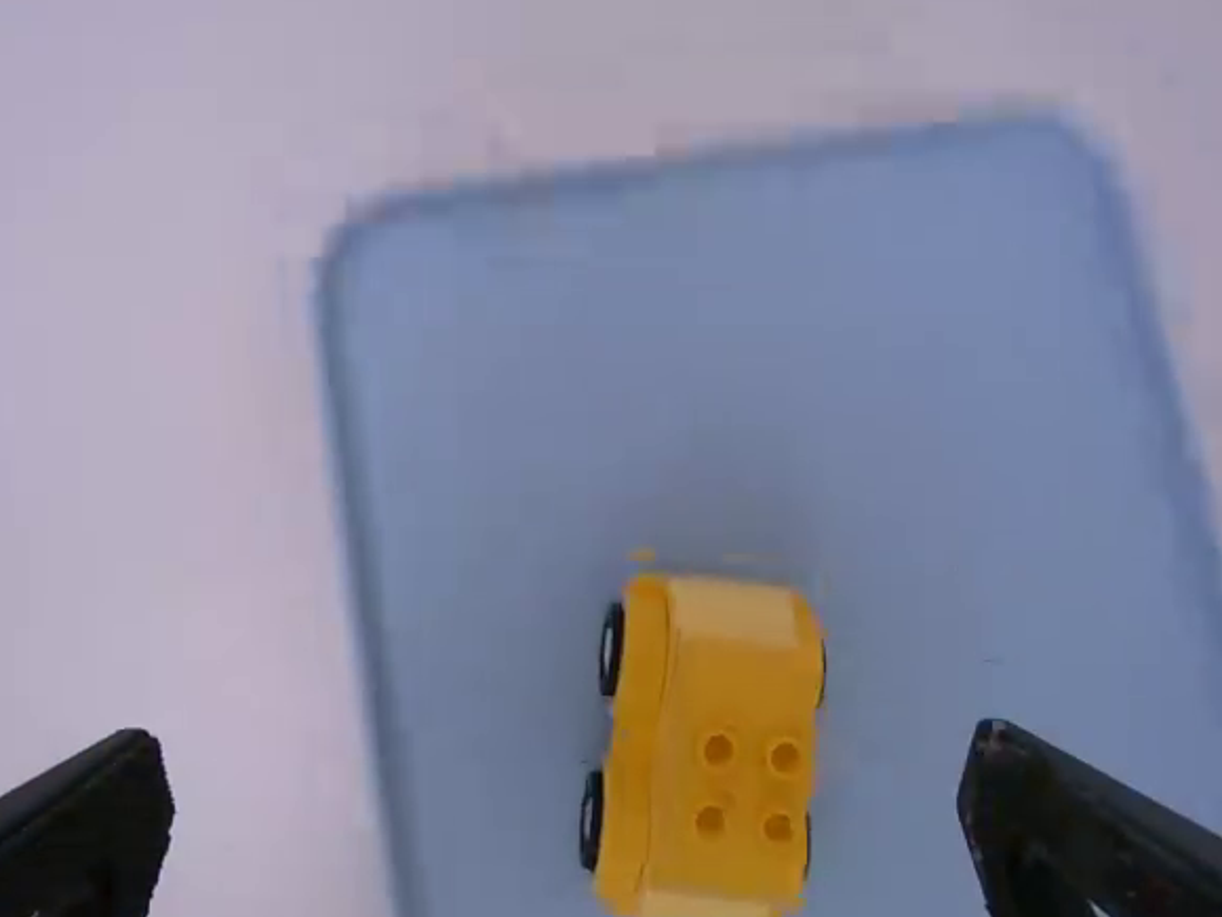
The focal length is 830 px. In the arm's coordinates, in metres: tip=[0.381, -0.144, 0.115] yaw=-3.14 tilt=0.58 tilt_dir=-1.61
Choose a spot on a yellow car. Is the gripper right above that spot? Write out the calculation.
Yellow car: pixel (696, 827)
Going straight down, the gripper lands at: (551, 649)
Error right in the image ≈ 0.032 m
Error up in the image ≈ -0.035 m
Image right, in the arm's axes = (cos(yaw), sin(yaw)) = (cos(-3.14), sin(-3.14)) = (-1.000, -0.002)
Image up, in the arm's axes = (-sin(yaw), cos(yaw)) = (0.002, -1.000)
Move = error right × image right + error up × image up = 0.032 × (-1.000, -0.002) + (-0.035) × (0.002, -1.000) = (-0.032, 0.035) m
Target = tip + move = (0.381, -0.144) + (-0.032, 0.035) = (0.349, -0.109) m
Length of the move = √((-0.032)² + 0.035²) = 0.047 m
Lined up (within 0.02 m)? 0.047 ≥ 0.02, so no
